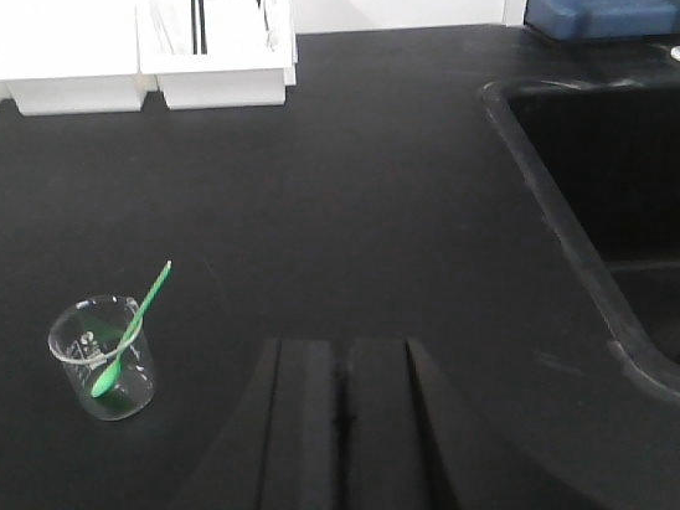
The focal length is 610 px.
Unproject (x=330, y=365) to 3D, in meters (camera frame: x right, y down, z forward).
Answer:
(-0.002, 0.019, 0.109)

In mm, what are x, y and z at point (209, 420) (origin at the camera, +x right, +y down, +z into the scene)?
(-77, 98, 371)

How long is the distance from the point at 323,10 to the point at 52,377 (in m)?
0.607

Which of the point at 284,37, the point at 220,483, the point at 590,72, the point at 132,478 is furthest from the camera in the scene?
the point at 590,72

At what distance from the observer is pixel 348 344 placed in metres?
0.413

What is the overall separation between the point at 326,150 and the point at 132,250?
21.0 cm

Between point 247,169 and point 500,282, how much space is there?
0.259 m

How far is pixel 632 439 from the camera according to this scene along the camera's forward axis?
355mm

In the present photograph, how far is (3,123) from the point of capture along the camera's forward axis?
655mm

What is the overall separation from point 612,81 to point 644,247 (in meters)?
0.264

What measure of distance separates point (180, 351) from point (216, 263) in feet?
0.284

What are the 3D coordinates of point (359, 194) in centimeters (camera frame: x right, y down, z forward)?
(1.7, -5.4, 54.1)

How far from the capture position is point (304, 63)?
75.1cm

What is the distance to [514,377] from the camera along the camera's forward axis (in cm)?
38.8

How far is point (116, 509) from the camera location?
1.092 feet

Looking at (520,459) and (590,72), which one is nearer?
(520,459)

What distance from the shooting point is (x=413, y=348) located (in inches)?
4.53

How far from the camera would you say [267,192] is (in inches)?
21.49

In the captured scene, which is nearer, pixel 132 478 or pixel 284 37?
pixel 132 478

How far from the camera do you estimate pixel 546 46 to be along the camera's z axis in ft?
2.520

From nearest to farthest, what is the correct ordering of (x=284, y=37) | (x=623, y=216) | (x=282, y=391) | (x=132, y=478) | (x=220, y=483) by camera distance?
1. (x=220, y=483)
2. (x=282, y=391)
3. (x=132, y=478)
4. (x=284, y=37)
5. (x=623, y=216)

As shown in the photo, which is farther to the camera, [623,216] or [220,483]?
[623,216]

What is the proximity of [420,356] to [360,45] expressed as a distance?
2.434 feet
